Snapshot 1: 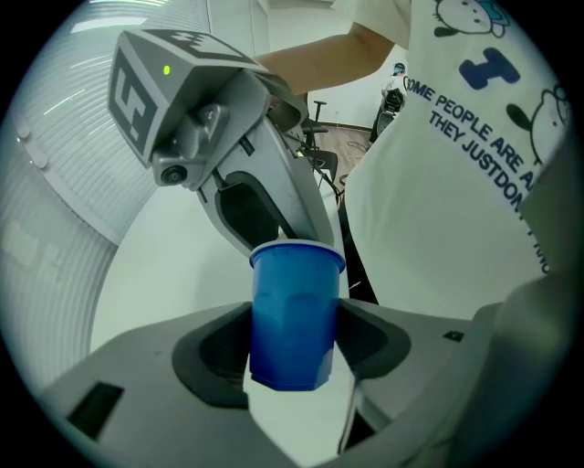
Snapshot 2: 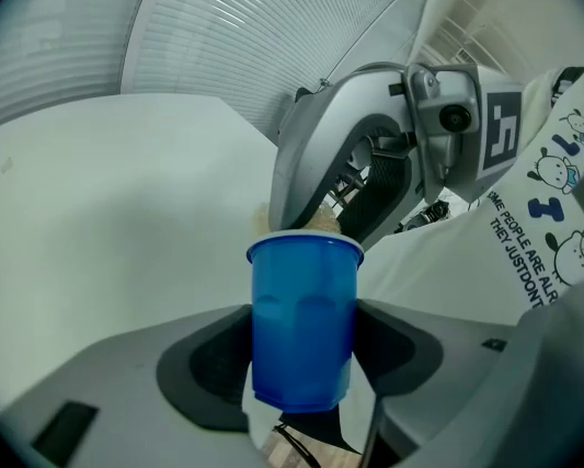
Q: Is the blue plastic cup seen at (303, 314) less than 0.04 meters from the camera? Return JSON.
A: {"answer": false}
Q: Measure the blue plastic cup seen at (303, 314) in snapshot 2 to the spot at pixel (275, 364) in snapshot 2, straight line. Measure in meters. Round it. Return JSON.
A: {"answer_m": 0.03}
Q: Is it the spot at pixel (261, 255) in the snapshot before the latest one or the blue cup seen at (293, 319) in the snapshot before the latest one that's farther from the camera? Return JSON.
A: {"answer": "spot at pixel (261, 255) in the snapshot before the latest one"}
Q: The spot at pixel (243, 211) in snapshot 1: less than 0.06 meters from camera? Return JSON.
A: {"answer": false}
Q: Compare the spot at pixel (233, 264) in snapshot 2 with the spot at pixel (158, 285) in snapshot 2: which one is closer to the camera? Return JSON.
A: {"answer": "spot at pixel (158, 285) in snapshot 2"}
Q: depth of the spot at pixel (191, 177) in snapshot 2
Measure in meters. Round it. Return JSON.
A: {"answer_m": 0.21}
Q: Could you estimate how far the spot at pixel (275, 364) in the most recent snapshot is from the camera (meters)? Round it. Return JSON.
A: {"answer_m": 0.08}
